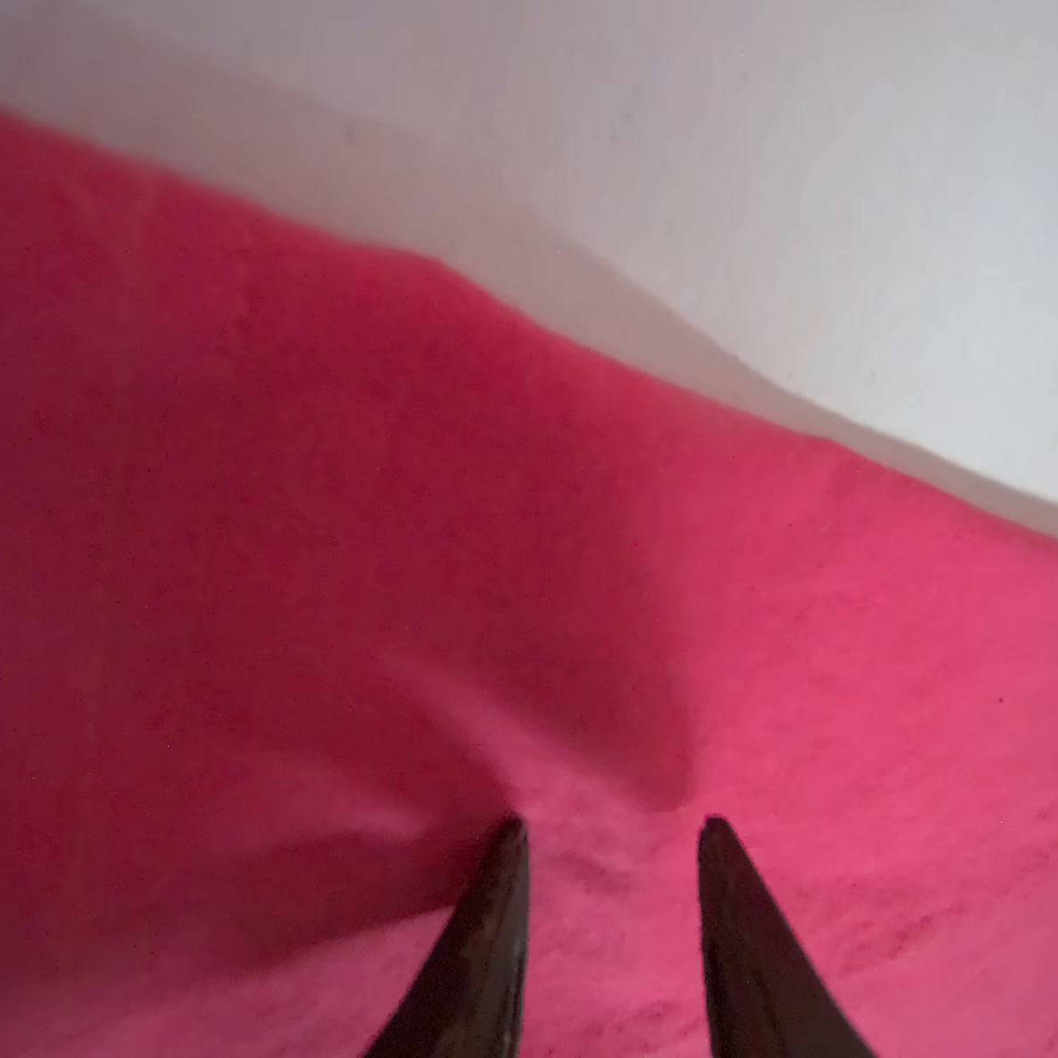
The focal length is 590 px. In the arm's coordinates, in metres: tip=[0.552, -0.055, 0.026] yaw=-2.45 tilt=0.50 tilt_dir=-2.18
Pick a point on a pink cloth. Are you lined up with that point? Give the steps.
Pink cloth: pixel (301, 575)
Spot straight below the gripper: (584, 823)
Error right in the picture ≈ -0.035 m
Error up in the picture ≈ 0.051 m
Picture right, in the arm's axes = (cos(yaw), sin(yaw)) = (cos(-2.45), sin(-2.45)) = (-0.770, -0.638)
Picture up, in the arm's axes = (-sin(yaw), cos(yaw)) = (0.638, -0.770)
Move = error right × picture right + error up × picture up = -0.035 × (-0.770, -0.638) + 0.051 × (0.638, -0.770) = (0.059, -0.017) m
New position = tip + move = (0.552, -0.055) + (0.059, -0.017) = (0.611, -0.072) m
Length of the move = √(0.059² + (-0.017)²) = 0.061 m
Lined up (within 0.02 m)? 0.061 ≥ 0.02, so no
